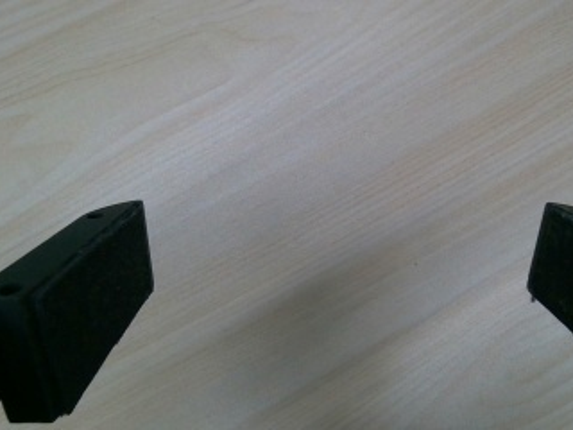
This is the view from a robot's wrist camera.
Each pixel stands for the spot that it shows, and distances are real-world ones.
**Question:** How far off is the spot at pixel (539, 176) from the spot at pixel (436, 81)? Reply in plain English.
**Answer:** Approximately 0.058 m.

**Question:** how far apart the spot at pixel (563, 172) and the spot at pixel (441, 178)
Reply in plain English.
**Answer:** About 0.049 m apart.

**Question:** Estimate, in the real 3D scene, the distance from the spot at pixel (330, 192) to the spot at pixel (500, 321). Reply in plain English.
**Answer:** About 0.081 m.

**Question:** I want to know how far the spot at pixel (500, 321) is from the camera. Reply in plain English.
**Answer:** 0.140 m, roughly.

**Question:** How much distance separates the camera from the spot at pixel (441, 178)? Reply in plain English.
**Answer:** I'd say 0.152 m.

